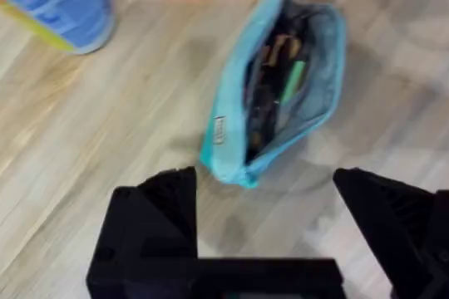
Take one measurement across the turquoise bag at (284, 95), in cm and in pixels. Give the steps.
Real span ≈ 13.0 cm
Opposite edges: (221, 79), (334, 109)
Span in the image = √((334 - 221)² + (109 - 79)²) = 117 px
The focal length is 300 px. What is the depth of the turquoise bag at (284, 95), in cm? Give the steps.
Distance = focal length · real span / span in the image = 300 · 13.0 / 117 = 33.3 cm
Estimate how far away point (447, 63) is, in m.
0.368
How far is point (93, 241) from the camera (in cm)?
40.9
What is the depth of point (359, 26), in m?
0.381
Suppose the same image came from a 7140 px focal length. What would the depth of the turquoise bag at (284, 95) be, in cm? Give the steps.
Distance = focal length · real span / span in the image = 7140 · 13.0 / 117 = 793.3 cm
